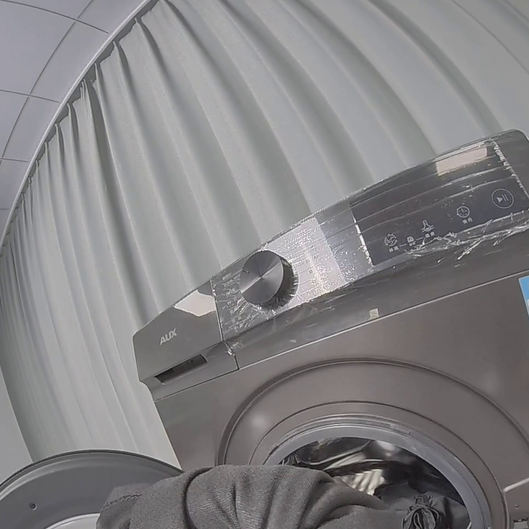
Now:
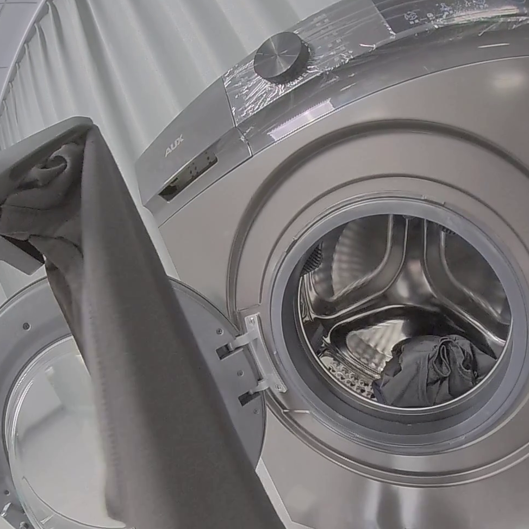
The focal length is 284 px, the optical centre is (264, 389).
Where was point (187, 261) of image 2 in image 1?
[182, 442]
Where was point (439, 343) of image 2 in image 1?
[413, 507]
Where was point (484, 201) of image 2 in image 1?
[447, 427]
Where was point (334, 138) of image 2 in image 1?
[312, 366]
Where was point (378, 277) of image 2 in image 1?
hidden
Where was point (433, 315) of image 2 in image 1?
[409, 466]
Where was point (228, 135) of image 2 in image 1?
[216, 345]
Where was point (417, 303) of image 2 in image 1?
[395, 455]
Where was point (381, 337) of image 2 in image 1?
[362, 480]
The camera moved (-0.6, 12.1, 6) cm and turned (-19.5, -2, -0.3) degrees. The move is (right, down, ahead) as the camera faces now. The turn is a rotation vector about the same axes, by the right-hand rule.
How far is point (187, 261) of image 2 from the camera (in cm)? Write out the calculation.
Same point in image 1: (182, 442)
Lens distortion: too large to triangulate
Depth ≈ 41.0 cm
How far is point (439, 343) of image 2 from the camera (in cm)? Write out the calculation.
Same point in image 1: (413, 507)
Lens distortion: too large to triangulate
Depth ≈ 39.5 cm
